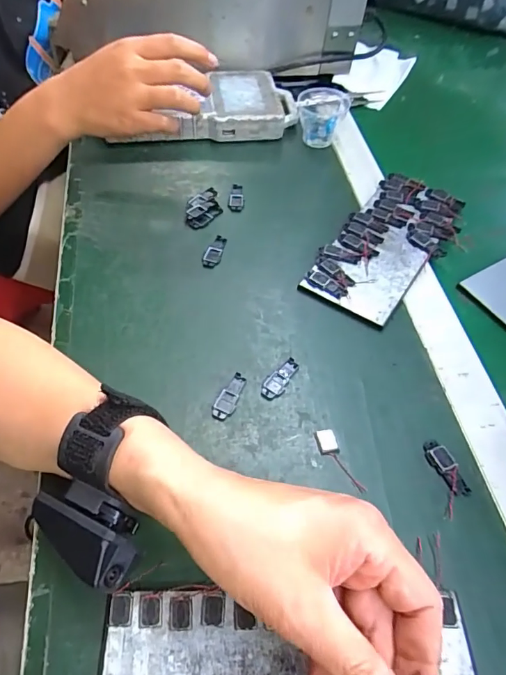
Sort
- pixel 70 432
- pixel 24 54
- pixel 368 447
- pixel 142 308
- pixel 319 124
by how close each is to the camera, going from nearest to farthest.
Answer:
pixel 70 432 → pixel 368 447 → pixel 142 308 → pixel 319 124 → pixel 24 54

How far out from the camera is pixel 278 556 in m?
0.18

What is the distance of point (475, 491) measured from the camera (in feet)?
1.01

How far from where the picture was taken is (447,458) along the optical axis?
31.6 centimetres

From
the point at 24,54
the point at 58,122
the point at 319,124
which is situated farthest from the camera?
the point at 24,54

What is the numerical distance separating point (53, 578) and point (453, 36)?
89.1 centimetres

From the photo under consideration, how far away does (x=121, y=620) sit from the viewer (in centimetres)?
24.2

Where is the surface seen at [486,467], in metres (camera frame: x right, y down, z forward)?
(0.164, 0.092, 0.321)

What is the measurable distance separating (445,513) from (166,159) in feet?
1.43

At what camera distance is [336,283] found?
398 mm

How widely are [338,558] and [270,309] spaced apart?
23.3cm

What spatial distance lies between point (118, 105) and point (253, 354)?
0.26 m

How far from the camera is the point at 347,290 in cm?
39.8

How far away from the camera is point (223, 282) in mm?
404

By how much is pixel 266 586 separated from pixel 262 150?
0.47 metres

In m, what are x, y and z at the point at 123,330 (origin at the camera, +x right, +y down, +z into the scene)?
(-0.108, -0.006, 0.367)

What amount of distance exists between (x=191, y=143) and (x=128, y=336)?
0.895ft

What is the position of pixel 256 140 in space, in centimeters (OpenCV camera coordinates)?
(0.3, -22.7, 52.8)

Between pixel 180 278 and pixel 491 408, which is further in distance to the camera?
pixel 180 278

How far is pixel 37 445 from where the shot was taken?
256 mm

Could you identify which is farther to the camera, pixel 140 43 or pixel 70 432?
pixel 140 43

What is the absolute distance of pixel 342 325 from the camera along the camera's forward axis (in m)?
0.38

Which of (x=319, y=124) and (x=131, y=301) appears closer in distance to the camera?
(x=131, y=301)
